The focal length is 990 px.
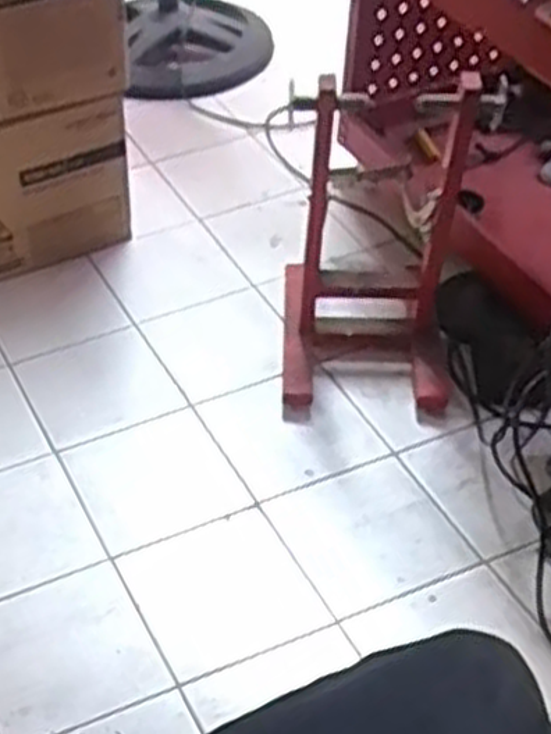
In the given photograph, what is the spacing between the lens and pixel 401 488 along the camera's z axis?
4.349 ft

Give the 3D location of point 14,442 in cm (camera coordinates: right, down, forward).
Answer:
(-36.2, 10.3, 135.5)

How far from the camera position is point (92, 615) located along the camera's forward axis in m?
1.13

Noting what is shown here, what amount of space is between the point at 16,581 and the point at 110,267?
0.66 metres

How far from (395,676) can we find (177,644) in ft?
2.12

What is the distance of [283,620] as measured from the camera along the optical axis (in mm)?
1138

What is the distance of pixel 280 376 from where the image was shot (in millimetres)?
1468

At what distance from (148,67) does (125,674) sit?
1.44 m

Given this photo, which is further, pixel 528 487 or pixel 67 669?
pixel 528 487

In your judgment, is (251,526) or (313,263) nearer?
(251,526)

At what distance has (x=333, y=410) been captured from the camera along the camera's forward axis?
144.1 cm

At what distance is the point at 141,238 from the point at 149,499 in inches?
23.30

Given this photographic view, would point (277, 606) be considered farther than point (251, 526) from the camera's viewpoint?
No

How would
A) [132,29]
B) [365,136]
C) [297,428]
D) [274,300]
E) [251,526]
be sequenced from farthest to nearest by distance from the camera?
1. [132,29]
2. [365,136]
3. [274,300]
4. [297,428]
5. [251,526]

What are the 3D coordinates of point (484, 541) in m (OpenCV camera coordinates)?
(0.258, 0.218, 1.252)

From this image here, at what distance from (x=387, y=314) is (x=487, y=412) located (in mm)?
203

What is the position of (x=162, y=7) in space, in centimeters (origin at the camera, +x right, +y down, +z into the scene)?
(-24.2, -72.5, 218.9)

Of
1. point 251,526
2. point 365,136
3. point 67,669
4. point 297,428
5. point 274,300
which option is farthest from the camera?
point 365,136

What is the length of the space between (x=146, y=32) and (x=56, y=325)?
869 mm

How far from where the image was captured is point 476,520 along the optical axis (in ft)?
4.20

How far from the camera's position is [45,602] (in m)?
1.15

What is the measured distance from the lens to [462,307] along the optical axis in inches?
65.91

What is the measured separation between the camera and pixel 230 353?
58.91 inches
